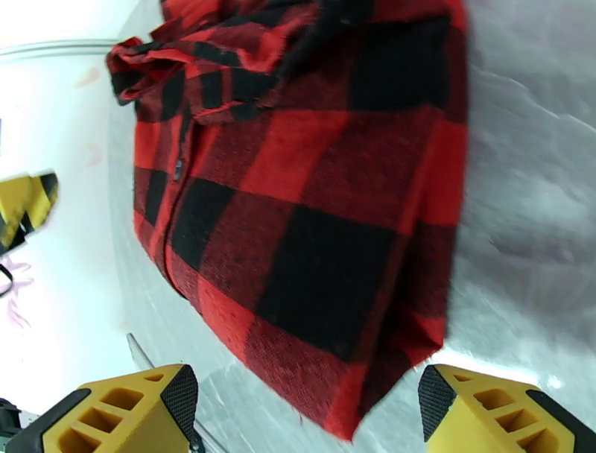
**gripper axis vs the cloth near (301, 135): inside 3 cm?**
No.

